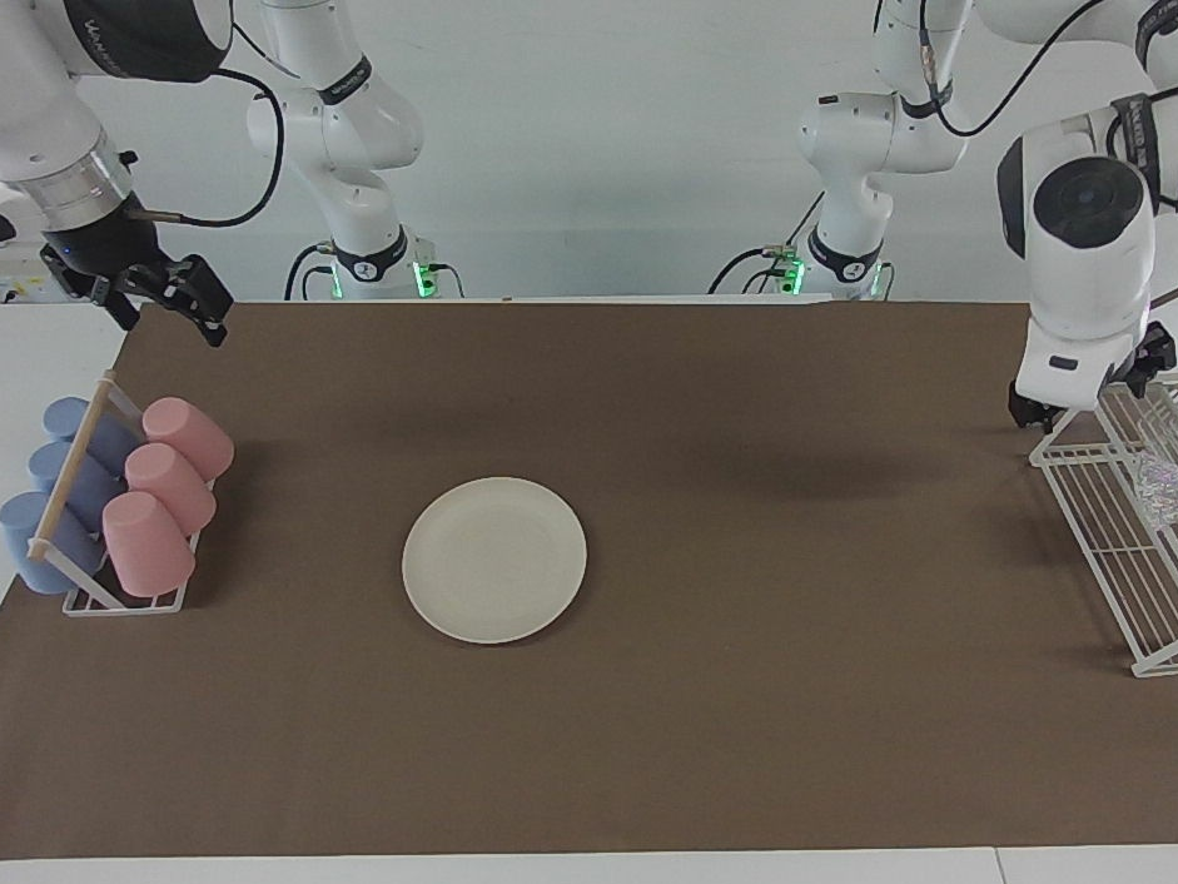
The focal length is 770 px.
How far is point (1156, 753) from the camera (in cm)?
85.4
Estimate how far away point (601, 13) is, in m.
1.48
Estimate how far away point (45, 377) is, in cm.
113.7
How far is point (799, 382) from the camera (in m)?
1.16
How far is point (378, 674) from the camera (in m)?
0.89
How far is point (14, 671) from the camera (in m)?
0.88
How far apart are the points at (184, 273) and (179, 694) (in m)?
0.50
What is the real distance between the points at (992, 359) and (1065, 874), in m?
0.71
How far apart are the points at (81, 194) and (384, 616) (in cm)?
54.5
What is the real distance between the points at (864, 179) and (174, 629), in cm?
113.2
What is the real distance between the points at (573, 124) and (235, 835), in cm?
144.4
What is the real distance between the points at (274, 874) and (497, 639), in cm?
31.7
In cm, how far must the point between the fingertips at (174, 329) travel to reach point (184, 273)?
12.0
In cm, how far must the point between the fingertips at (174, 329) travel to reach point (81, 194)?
19.6
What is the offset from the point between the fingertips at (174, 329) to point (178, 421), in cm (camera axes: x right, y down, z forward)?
-8.7, 8.1, 16.1
